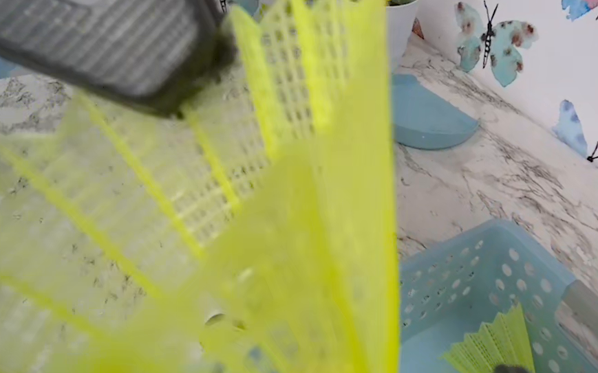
Along the viewing direction, how far away is the surface at (520,208)? Answer in mm. A rough figure will do. Tell me briefly. Estimated at 458 mm.
Along the viewing direction, how far away is the surface at (495,295)? Answer in mm. A rough figure will do. Tell me briefly. Estimated at 346 mm.
Along the viewing direction, how far away is the surface at (524,139)? Answer in mm. A rough figure will do. Tell me briefly. Estimated at 545 mm.
Along the viewing direction, how far away is the surface at (553,273)? Answer in mm. A rough figure will do. Tell me briefly. Estimated at 299 mm.
Along the viewing direction, how far away is the surface at (579,51)? Answer in mm. A rough figure will do. Tell me briefly. Estimated at 495 mm.
Along the viewing direction, how far away is the surface at (555,126)? Answer in mm. A rough figure will do. Tell me briefly. Estimated at 551 mm.
